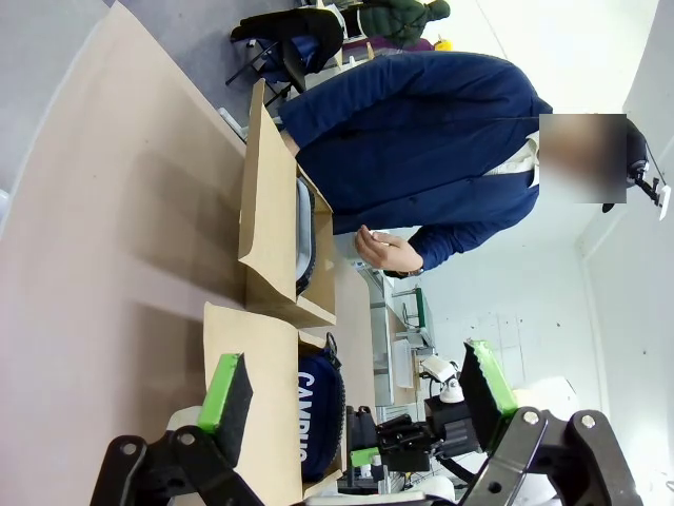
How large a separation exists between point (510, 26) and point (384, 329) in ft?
7.659

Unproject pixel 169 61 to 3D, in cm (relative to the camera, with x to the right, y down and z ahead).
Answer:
(-22.7, -26.7, 43.6)

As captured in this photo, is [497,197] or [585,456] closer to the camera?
[585,456]

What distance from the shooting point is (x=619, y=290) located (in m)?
2.692

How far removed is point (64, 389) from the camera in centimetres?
25.1

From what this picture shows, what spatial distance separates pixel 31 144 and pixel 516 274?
4.196m

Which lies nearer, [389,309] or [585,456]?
[585,456]

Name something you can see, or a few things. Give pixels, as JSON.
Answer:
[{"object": "box", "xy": [254, 357]}]

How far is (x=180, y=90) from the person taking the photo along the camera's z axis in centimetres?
46.0

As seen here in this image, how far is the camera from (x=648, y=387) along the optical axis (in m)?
2.071

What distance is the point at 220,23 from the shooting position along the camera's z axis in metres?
2.011

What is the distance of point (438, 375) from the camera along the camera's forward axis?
49.7 centimetres

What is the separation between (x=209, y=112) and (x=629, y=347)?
340.1cm

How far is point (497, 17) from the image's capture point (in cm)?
217.3

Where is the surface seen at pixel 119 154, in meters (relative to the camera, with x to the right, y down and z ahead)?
(-0.232, -0.111, 0.352)

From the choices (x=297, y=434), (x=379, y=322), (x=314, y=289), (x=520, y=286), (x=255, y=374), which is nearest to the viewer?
(x=255, y=374)

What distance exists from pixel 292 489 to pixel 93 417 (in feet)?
0.858

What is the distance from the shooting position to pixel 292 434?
1.484 ft
